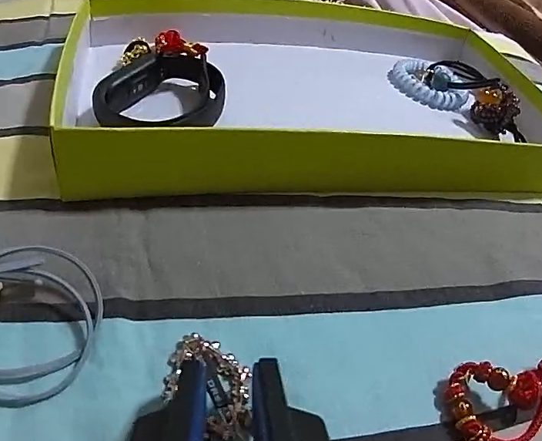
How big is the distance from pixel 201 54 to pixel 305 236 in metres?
0.111

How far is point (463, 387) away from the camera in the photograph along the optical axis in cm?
14.0

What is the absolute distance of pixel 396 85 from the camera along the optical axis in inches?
11.20

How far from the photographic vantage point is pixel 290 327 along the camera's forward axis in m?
0.150

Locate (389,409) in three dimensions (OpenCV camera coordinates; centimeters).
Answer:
(3.8, 5.7, 13.6)

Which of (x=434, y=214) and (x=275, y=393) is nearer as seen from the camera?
(x=275, y=393)

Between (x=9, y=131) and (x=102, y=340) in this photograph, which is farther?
(x=9, y=131)

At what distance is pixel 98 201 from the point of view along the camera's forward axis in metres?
0.175

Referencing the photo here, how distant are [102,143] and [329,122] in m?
0.124

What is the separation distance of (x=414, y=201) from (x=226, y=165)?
87 mm

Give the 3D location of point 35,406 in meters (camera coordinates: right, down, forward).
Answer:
(-0.066, 0.052, 0.114)

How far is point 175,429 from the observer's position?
0.084 m

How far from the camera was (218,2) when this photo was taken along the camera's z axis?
27.5 cm

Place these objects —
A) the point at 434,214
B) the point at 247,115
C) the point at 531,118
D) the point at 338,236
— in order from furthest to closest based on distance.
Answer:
the point at 531,118 > the point at 247,115 > the point at 434,214 > the point at 338,236

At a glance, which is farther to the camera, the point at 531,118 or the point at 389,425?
the point at 531,118

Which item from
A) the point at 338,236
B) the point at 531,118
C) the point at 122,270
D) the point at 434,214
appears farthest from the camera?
the point at 531,118

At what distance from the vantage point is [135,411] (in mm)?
121

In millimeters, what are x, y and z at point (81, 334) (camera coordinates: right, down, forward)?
(-58, 35, 134)

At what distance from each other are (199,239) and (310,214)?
0.047m

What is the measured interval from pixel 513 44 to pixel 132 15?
38.0 cm

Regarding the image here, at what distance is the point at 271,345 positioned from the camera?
14.4 cm

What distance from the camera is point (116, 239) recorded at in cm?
16.3

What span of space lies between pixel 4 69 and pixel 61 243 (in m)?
0.152
